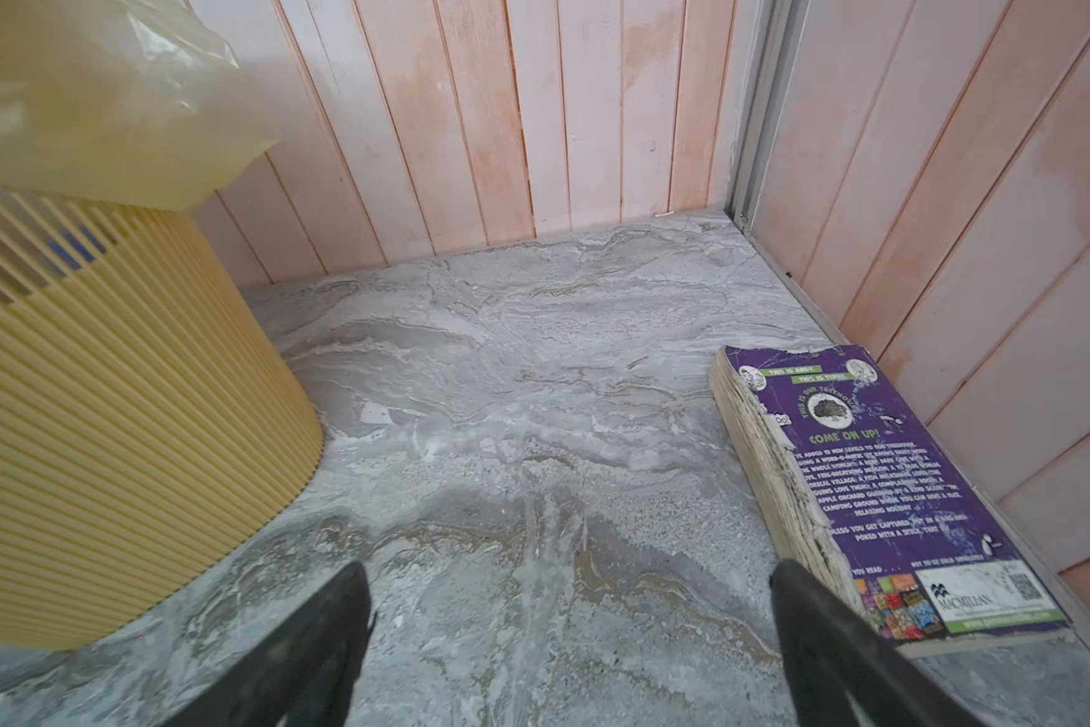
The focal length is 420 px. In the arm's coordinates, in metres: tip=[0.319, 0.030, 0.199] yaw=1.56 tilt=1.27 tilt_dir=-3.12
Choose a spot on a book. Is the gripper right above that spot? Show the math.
Book: at (869, 507)
Going straight down, the gripper lands at: (601, 710)
Gap right in the picture ≈ 0.172 m
Gap up in the picture ≈ 0.085 m
Picture right, in the arm's axes = (cos(yaw), sin(yaw)) = (cos(1.56), sin(1.56)) = (0.011, 1.000)
Picture up, in the arm's axes = (-sin(yaw), cos(yaw)) = (-1.000, 0.011)
Move = gap right · picture right + gap up · picture up = 0.172 · (0.011, 1.000) + 0.085 · (-1.000, 0.011) = (-0.083, 0.173) m
Goal = tip + move = (0.319, 0.030) + (-0.083, 0.173) = (0.236, 0.203) m
Length of the move = √((-0.083)² + 0.173²) = 0.192 m
Lined up (within 0.02 m)? 0.192 ≥ 0.02, so no
